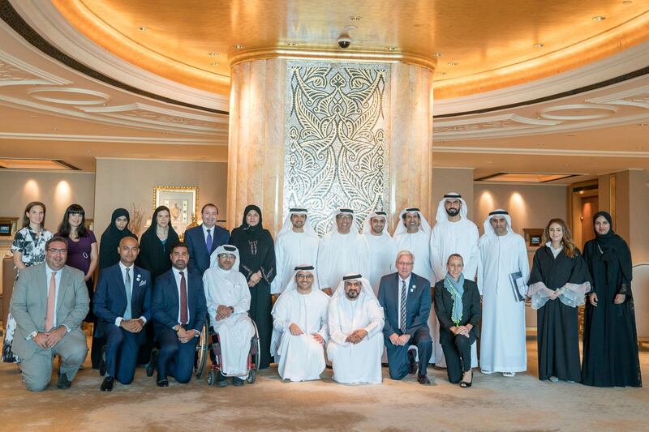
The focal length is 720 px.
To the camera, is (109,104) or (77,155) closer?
(109,104)

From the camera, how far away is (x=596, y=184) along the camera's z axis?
1722 centimetres

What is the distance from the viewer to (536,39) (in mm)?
7887

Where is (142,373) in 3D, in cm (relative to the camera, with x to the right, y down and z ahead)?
(-163, 141, 644)

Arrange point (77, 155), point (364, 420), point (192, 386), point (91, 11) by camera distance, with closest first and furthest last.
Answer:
point (364, 420)
point (192, 386)
point (91, 11)
point (77, 155)

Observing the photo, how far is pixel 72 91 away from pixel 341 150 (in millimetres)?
3550

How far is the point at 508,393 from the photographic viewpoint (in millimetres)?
5895

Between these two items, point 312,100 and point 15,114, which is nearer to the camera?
point 312,100

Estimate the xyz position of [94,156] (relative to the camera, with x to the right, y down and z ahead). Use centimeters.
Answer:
(-470, -123, 1470)

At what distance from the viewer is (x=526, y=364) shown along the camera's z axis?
266 inches

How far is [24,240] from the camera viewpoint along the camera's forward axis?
6.45m

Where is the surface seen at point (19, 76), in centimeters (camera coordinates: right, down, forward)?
(-340, -156, 802)

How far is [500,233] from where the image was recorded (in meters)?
6.98

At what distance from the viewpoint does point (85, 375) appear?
6297 millimetres

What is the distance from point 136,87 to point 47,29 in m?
2.45

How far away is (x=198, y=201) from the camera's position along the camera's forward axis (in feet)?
50.3

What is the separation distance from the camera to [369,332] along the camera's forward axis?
624cm

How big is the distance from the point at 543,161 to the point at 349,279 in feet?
31.0

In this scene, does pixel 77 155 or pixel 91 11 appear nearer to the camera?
pixel 91 11

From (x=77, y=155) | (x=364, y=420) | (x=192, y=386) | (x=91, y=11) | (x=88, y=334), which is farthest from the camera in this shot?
(x=77, y=155)

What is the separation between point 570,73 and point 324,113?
9.27 feet

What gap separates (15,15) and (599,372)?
18.7 feet

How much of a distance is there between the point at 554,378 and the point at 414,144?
289 centimetres
